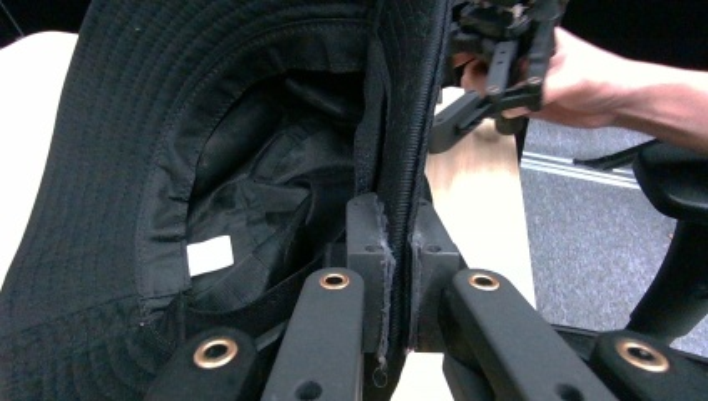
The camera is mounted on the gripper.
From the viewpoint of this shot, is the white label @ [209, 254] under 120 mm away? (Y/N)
N.
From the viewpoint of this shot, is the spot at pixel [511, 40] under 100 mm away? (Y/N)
N.
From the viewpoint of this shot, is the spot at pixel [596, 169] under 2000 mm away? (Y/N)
Y.
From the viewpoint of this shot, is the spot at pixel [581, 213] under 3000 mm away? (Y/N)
Y.
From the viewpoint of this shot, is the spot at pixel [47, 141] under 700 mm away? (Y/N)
Y.
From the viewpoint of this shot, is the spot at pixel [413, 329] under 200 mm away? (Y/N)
Y.
